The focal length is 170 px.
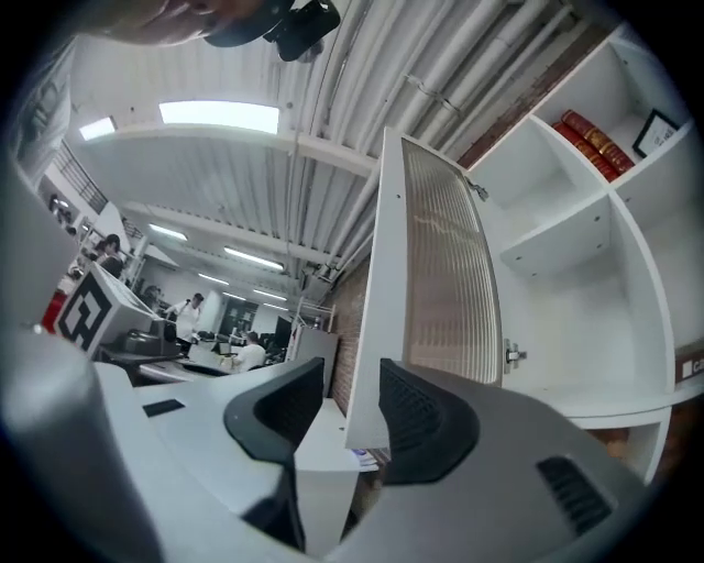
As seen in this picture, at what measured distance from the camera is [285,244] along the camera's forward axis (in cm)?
281.9

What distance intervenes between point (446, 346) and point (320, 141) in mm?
1647

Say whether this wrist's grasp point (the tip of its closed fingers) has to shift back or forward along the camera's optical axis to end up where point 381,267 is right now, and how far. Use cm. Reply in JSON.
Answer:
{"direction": "forward", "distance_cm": 8.2}

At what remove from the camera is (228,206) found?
212.9 centimetres

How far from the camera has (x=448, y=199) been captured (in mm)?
297

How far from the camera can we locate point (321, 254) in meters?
2.993

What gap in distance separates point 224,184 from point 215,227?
116.5 centimetres

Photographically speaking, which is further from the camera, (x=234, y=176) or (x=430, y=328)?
(x=234, y=176)

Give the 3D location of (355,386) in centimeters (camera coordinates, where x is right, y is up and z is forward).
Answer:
(0.3, -9.9, 13.7)

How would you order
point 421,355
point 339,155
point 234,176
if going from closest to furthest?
point 421,355 < point 339,155 < point 234,176

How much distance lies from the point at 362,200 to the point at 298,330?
1.674 meters

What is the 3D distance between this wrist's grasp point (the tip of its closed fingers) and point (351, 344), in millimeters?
1810

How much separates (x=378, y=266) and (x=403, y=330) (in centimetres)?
7.6

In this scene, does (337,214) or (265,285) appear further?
(265,285)

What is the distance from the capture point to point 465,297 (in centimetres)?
21.7

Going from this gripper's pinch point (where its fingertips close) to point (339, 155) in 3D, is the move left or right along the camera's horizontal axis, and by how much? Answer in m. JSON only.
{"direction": "left", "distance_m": 0.102}

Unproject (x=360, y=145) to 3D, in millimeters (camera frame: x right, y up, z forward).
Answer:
(65, 1162, 1222)

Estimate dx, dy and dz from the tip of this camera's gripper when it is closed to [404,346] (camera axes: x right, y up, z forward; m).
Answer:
(0.061, -0.019, 0.058)

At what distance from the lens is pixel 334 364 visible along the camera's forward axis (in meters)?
2.084

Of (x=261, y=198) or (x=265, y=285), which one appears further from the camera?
(x=265, y=285)

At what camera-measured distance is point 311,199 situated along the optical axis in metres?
1.913

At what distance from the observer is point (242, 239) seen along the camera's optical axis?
2627 mm

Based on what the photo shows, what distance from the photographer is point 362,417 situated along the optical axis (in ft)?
0.420

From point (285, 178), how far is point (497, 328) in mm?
2125

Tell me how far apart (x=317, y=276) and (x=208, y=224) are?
232.7 cm

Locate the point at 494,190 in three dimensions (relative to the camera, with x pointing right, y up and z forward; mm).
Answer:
(473, 295, 417)

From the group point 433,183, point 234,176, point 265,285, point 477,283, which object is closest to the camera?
point 477,283
